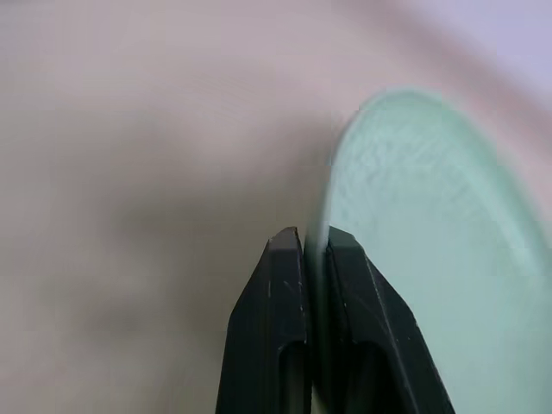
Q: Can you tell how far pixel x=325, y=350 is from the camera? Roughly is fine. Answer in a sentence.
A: In this image, the depth of pixel x=325, y=350 is roughly 71 mm.
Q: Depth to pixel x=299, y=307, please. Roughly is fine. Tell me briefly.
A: Measured from the camera, pixel x=299, y=307 is 64 mm away.
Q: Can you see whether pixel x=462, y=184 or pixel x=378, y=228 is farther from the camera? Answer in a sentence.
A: In terms of distance to the camera, between pixel x=462, y=184 and pixel x=378, y=228 the larger belongs to pixel x=462, y=184.
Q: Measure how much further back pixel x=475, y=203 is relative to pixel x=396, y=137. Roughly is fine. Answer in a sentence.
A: With pixel x=396, y=137 set to zero depth, pixel x=475, y=203 sits at 29 mm.
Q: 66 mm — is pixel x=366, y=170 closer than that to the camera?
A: no
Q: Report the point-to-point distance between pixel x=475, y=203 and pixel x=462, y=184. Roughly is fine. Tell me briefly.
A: The straight-line distance between pixel x=475, y=203 and pixel x=462, y=184 is 15 mm.
